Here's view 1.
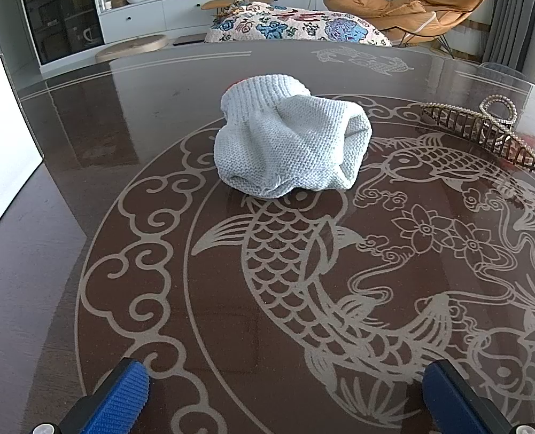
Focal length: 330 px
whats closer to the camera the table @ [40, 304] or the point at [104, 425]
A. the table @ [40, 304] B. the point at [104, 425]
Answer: B. the point at [104, 425]
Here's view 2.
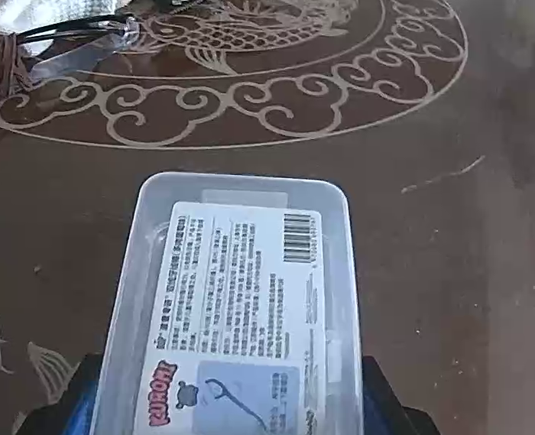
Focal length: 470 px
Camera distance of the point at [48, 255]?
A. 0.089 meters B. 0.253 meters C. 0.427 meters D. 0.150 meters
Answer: D. 0.150 meters
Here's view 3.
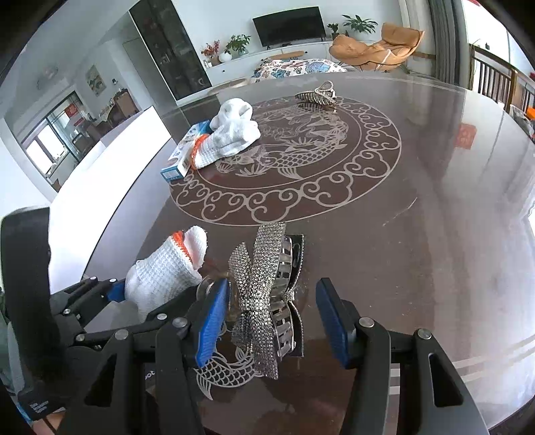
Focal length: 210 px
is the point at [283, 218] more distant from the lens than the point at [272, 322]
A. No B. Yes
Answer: B. Yes
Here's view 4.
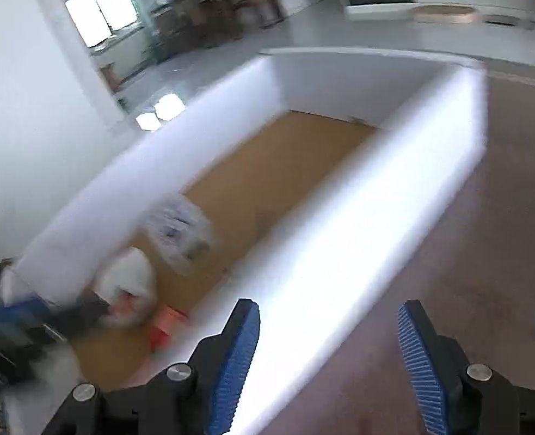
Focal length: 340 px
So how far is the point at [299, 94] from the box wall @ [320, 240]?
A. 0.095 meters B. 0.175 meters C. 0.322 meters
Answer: C. 0.322 meters
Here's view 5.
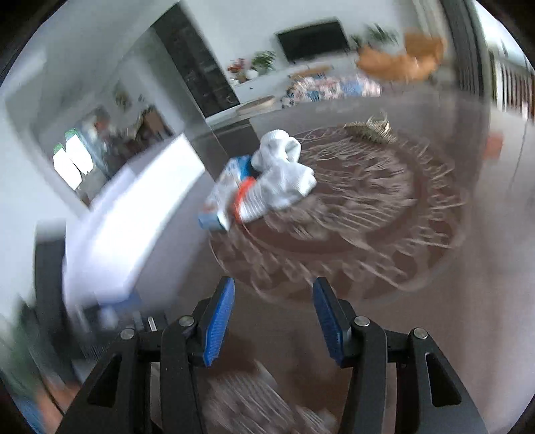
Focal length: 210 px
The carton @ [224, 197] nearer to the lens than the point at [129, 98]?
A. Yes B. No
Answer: A. Yes
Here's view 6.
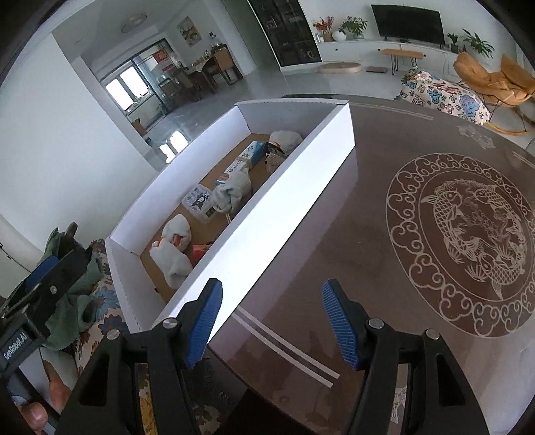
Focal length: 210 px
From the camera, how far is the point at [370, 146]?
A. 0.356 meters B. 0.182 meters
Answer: A. 0.356 meters
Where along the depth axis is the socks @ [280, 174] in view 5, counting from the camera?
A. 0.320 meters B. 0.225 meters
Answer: B. 0.225 meters
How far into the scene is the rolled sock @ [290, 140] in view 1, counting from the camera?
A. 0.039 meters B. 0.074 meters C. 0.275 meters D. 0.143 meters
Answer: D. 0.143 meters
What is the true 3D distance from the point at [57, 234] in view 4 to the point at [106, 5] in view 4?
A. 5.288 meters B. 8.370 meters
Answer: A. 5.288 meters
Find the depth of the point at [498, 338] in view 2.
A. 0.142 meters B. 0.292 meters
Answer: A. 0.142 meters
